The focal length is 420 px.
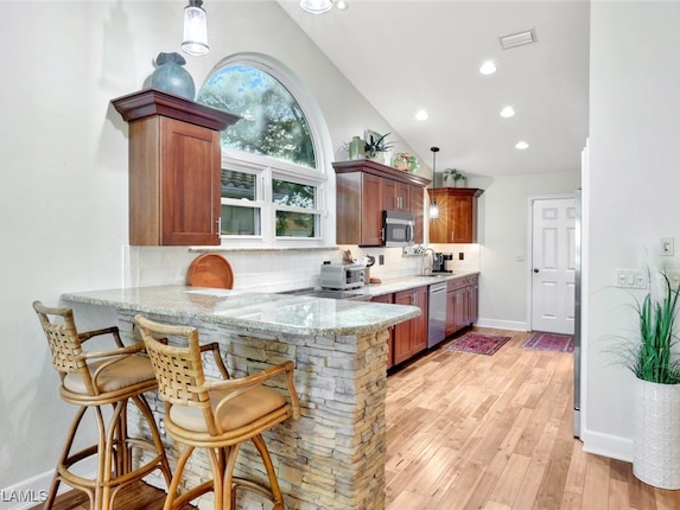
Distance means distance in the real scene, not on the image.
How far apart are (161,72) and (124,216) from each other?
896 millimetres

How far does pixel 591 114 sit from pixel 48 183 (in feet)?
10.7

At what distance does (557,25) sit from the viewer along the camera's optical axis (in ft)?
11.3

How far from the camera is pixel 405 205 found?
5355mm

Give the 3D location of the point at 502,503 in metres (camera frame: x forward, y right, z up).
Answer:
(2.16, 0.84, -1.29)

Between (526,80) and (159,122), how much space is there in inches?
138

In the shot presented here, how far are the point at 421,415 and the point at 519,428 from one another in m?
0.70

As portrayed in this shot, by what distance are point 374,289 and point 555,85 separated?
274cm

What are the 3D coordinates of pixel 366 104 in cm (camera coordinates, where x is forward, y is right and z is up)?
(494, 31, 177)

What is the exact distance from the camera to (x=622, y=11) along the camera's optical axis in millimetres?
2582

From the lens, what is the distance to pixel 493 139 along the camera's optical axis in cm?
540

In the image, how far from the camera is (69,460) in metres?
2.13

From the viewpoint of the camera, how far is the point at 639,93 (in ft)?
8.40

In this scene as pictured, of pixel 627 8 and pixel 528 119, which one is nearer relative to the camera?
pixel 627 8

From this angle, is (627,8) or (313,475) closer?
(313,475)

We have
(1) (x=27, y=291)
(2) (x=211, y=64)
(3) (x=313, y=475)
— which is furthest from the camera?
(2) (x=211, y=64)

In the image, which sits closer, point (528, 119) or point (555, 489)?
point (555, 489)

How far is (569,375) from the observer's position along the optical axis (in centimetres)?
426

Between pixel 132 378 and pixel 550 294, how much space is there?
587cm

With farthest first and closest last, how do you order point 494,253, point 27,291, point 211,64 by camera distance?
point 494,253 > point 211,64 > point 27,291

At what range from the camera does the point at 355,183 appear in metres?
4.42

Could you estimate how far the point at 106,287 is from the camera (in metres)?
2.54

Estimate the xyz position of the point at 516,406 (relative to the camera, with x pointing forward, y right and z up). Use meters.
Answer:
(3.47, 1.47, -1.26)
